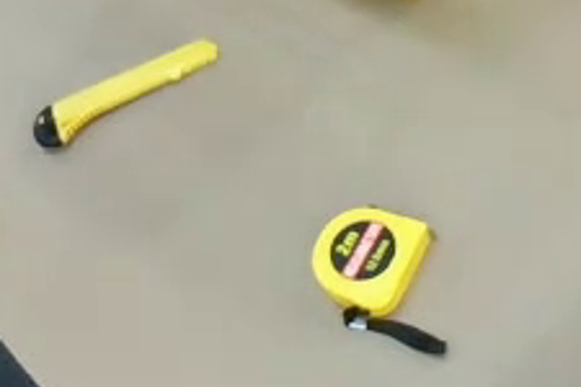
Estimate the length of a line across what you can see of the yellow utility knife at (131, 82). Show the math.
Real size ≈ 13.9 cm
Edges: (35, 138), (203, 42)
Apparent size = √((203 − 35)² + (138 − 42)²) = 193 px
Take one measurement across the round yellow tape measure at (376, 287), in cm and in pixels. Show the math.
Real size ≈ 7.3 cm
Edges: (367, 207), (382, 332)
Apparent size = √((382 − 367)² + (332 − 207)²) = 126 px
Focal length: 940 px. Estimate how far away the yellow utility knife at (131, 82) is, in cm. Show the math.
Depth = focal length × real size ÷ apparent size = 940 × 13.9 ÷ 193 = 67.7 cm
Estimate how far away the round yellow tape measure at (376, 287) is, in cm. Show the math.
Depth = focal length × real size ÷ apparent size = 940 × 7.3 ÷ 126 = 54.5 cm
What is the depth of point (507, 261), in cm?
53.3
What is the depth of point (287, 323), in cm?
54.1
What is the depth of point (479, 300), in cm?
52.4
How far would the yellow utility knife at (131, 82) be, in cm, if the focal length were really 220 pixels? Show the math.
Depth = focal length × real size ÷ apparent size = 220 × 13.9 ÷ 193 = 15.8 cm
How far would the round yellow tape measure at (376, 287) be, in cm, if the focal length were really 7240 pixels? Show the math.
Depth = focal length × real size ÷ apparent size = 7240 × 7.3 ÷ 126 = 419.5 cm
